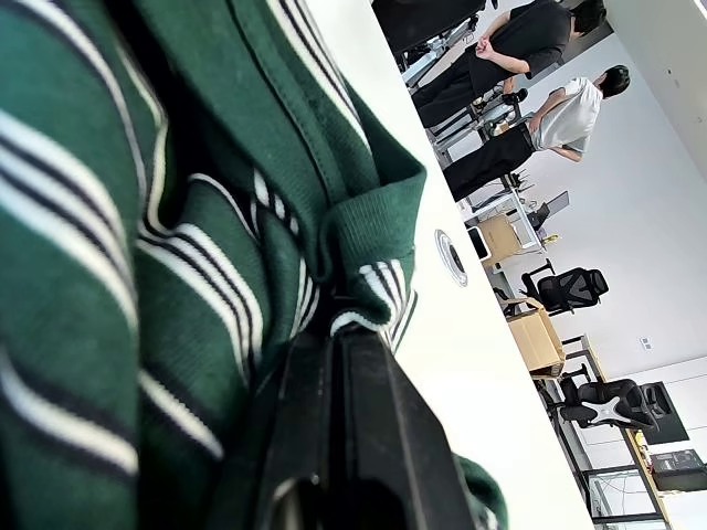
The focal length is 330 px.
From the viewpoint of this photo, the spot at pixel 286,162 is 9 cm away.
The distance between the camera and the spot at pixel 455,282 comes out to 38 cm.
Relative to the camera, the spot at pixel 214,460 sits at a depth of 6 cm.
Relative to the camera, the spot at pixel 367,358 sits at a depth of 7 cm.
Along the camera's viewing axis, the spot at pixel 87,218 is 6 cm out.
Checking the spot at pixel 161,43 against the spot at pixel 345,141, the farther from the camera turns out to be the spot at pixel 345,141.
